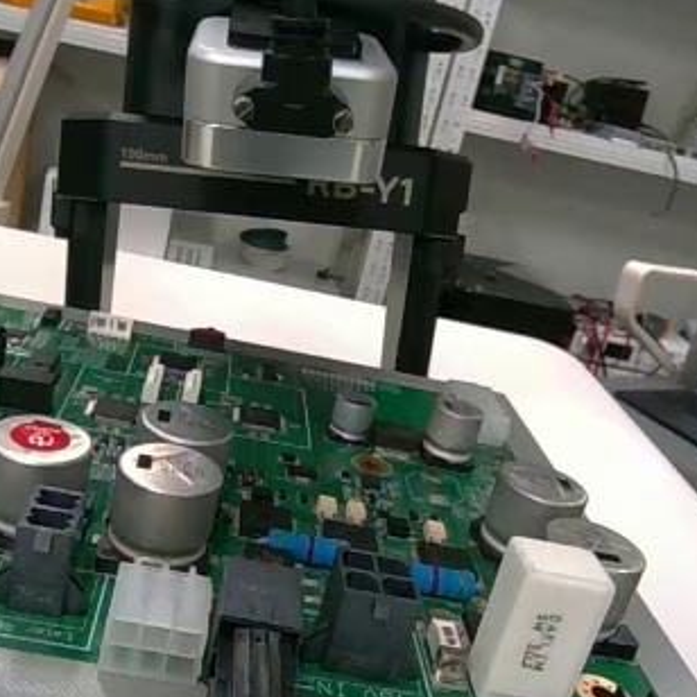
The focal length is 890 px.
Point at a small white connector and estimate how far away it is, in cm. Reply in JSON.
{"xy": [166, 625], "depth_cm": 12.6}
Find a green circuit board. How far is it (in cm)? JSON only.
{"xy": [299, 460], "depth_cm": 20.6}
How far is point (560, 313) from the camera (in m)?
2.66
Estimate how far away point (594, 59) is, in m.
2.79
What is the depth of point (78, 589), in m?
0.14
